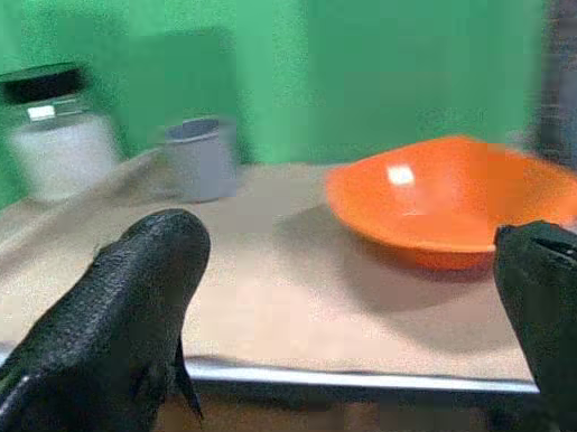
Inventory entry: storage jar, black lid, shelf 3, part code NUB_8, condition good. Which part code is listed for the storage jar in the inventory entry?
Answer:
The part code listed for the storage jar is NUB_8.
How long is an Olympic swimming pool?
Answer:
An Olympic swimming pool is 50 metres long.
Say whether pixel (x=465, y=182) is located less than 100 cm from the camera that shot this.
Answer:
yes
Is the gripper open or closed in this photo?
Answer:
It is open.
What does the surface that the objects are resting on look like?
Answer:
It is a flat, light tan surface with a pale edge along the front.
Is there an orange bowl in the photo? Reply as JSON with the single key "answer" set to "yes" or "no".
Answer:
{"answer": "yes"}
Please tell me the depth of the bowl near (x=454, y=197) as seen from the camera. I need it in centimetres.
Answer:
43.6 cm
